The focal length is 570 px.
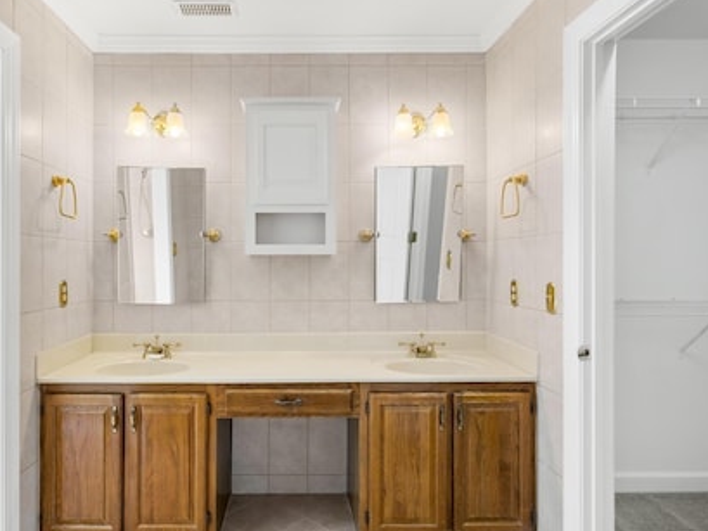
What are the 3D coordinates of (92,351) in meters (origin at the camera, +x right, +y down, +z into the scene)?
(-1.40, 0.46, 2.92)

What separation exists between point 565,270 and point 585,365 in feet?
1.18

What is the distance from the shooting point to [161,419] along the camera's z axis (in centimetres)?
236

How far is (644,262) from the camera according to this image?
324cm

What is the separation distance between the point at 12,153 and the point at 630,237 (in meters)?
3.05

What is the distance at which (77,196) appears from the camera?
2.71 meters

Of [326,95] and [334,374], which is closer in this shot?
[334,374]

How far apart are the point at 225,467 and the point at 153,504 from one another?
20.6 inches

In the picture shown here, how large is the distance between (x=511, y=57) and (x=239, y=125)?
1.41m

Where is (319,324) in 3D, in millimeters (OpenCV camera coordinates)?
(-197, 321, 3094)

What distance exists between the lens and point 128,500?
2346mm

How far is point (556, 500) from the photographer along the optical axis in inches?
92.6

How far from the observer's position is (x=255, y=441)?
121 inches

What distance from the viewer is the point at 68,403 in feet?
7.62

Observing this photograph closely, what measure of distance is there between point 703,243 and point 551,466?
1.68 meters

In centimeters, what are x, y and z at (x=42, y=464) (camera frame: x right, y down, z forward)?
(-133, 85, 231)

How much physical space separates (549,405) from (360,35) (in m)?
2.04

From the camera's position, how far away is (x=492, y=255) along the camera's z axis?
3068mm

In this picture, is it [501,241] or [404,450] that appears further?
[501,241]

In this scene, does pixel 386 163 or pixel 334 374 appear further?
pixel 386 163

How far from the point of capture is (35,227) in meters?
2.28
